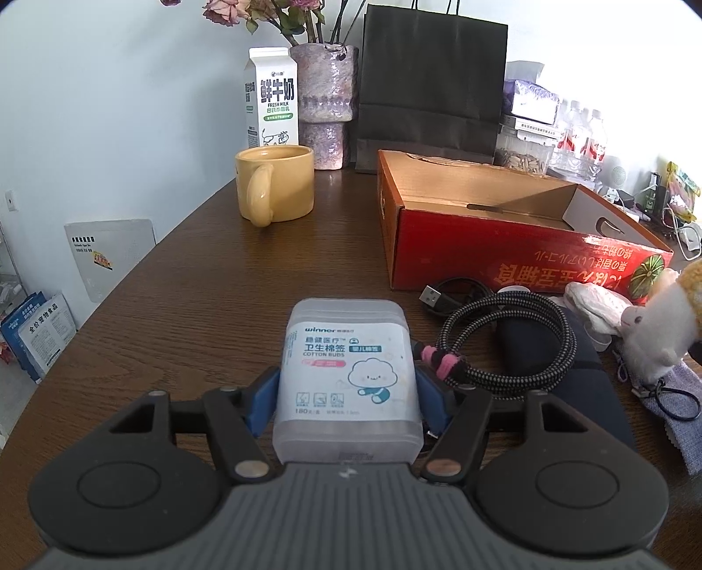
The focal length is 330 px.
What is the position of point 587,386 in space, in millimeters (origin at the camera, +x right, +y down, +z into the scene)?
(137, 54, 145)

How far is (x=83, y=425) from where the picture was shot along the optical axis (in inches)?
5.48

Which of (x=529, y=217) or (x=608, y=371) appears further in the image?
(x=529, y=217)

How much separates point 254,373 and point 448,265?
0.161 m

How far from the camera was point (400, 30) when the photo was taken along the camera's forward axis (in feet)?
1.382

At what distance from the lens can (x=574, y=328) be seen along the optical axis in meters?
0.184

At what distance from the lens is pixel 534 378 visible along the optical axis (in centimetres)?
14.5

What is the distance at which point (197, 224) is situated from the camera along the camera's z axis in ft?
1.201

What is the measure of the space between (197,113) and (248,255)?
53.6 cm

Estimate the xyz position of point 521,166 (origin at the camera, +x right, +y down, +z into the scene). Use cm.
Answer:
(32.2, -23.5, 51.9)

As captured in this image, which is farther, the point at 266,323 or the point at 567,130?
the point at 567,130

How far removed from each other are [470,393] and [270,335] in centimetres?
15.3

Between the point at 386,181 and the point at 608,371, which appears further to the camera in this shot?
the point at 386,181

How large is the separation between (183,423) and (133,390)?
12.2 centimetres

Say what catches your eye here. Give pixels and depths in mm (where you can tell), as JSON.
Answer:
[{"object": "dark pouch", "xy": [571, 373], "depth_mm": 153}, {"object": "coiled braided cable", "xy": [509, 342]}, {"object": "brown table", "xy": [189, 290], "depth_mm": 258}, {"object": "plush toy", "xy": [658, 325]}, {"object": "yellow mug", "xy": [274, 189]}]

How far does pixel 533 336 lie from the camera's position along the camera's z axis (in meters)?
0.183

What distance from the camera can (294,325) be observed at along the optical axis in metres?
0.149

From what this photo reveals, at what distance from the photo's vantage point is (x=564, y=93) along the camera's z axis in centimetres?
50.8
